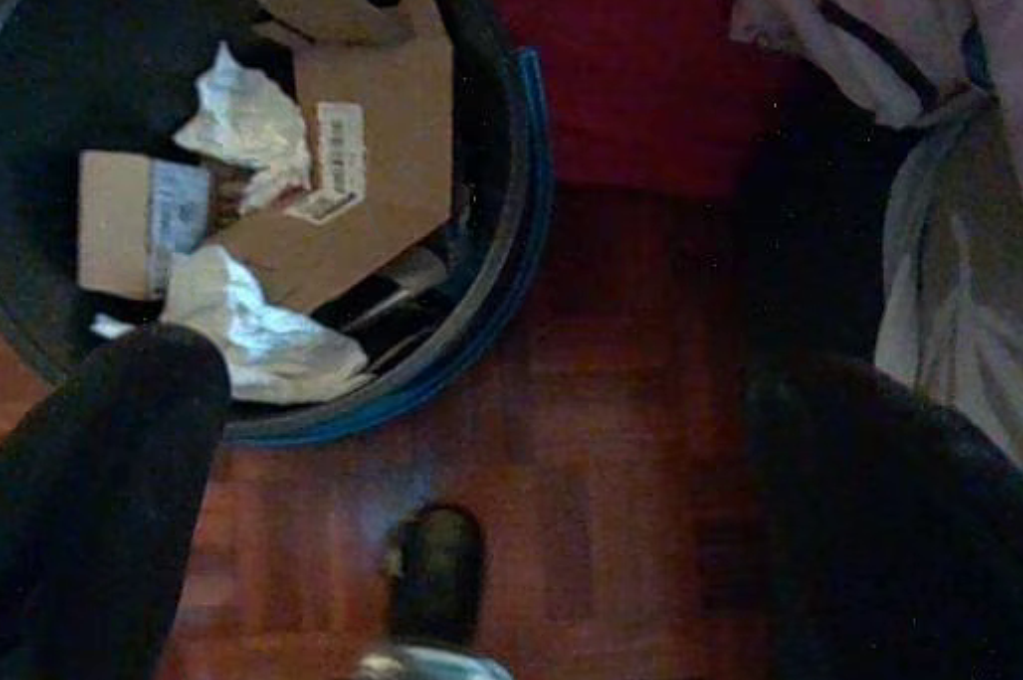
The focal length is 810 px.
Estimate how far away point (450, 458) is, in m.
0.652
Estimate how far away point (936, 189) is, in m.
0.391
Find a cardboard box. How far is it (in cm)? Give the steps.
Pixel: (146, 207)
Opposite edges: (142, 299), (146, 158)
Size in pixels = √((146 - 142)² + (299 - 158)²) = 141 px
Real size ≈ 8.2 cm
Depth = focal length · real size / size in pixels = 810 · 8.2 / 141 = 47.1 cm
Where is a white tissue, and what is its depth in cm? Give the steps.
Pixel: (247, 124)
Opposite edges: (197, 81), (295, 188)
Size in pixels = √((295 - 197)² + (188 - 81)²) = 145 px
Real size ≈ 9.7 cm
Depth = focal length · real size / size in pixels = 810 · 9.7 / 145 = 54.2 cm
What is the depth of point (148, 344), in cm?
8.8
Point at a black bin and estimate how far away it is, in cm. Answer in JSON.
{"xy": [96, 42], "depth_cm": 46.3}
